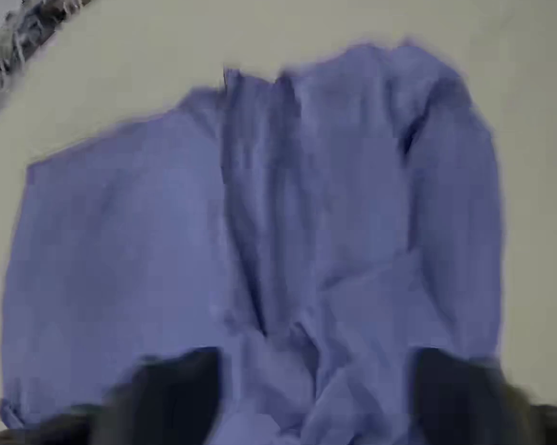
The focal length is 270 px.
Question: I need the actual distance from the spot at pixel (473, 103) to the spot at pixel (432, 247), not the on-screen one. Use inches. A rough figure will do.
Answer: About 6 inches, straight-line.

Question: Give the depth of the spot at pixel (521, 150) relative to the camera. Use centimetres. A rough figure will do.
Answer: Somewhere near 16 centimetres.

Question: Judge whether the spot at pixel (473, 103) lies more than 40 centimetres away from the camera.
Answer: No.

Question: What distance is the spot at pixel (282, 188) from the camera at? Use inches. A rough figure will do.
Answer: Estimated at 8 inches.

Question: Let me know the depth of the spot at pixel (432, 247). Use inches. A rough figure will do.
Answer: It's roughly 6 inches from the lens.

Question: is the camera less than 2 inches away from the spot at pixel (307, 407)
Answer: No.

